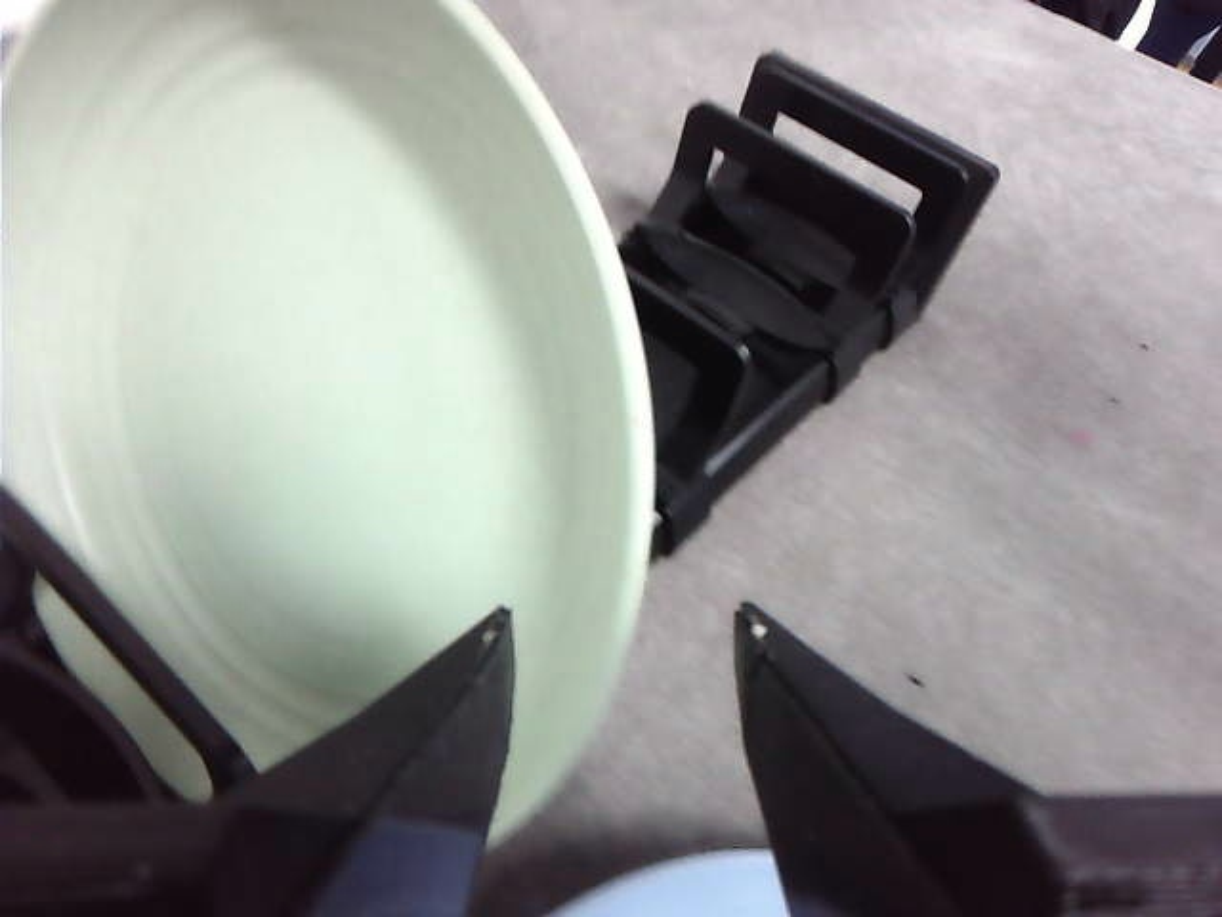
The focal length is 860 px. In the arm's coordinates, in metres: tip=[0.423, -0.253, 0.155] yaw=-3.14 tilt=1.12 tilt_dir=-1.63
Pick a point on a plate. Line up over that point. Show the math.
Plate: pixel (329, 383)
Spot straight below the gripper: (608, 708)
Gap right in the image ≈ -0.065 m
Gap up in the image ≈ 0.077 m
Image right, in the arm's axes = (cos(yaw), sin(yaw)) = (cos(-3.14), sin(-3.14)) = (-1.000, -0.002)
Image up, in the arm's axes = (-sin(yaw), cos(yaw)) = (0.002, -1.000)
Move = gap right × image right + gap up × image up = -0.065 × (-1.000, -0.002) + 0.077 × (0.002, -1.000) = (0.065, -0.077) m
Target = tip + move = (0.423, -0.253) + (0.065, -0.077) = (0.488, -0.330) m
Distance to move = √(0.065² + (-0.077)²) = 0.101 m
Lined up before moving (within 0.02 m)? 0.101 ≥ 0.02, so no
